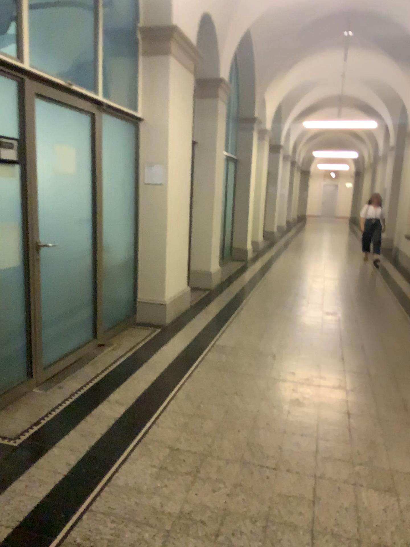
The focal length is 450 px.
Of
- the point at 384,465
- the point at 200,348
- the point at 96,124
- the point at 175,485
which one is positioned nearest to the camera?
the point at 175,485

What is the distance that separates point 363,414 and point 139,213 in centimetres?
294

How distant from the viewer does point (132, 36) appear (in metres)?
4.40

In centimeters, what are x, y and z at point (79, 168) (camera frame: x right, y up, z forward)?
(-104, 82, 372)

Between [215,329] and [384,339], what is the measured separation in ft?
5.90

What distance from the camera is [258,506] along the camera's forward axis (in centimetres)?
214

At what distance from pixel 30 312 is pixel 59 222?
2.49 ft

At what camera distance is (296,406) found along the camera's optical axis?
3.19 metres

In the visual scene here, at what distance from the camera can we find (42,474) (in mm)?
2285

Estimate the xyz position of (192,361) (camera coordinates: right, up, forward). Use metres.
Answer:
(-0.11, -0.83, 3.96)

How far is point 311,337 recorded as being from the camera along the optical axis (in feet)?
15.5

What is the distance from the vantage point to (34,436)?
2.64 m

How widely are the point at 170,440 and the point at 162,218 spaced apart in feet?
8.81

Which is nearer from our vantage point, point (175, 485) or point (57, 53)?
point (175, 485)

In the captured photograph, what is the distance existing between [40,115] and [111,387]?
204 cm

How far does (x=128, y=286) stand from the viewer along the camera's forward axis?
4.73m

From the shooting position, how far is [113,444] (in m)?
2.59

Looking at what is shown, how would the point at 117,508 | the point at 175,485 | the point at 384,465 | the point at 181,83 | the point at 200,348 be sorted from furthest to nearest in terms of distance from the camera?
1. the point at 181,83
2. the point at 200,348
3. the point at 384,465
4. the point at 175,485
5. the point at 117,508

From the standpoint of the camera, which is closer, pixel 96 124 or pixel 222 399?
pixel 222 399

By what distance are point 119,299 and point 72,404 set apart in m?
1.63

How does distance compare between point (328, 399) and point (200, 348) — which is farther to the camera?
point (200, 348)

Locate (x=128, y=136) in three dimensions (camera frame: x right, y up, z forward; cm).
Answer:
(-76, 131, 447)

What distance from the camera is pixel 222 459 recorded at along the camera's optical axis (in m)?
2.50
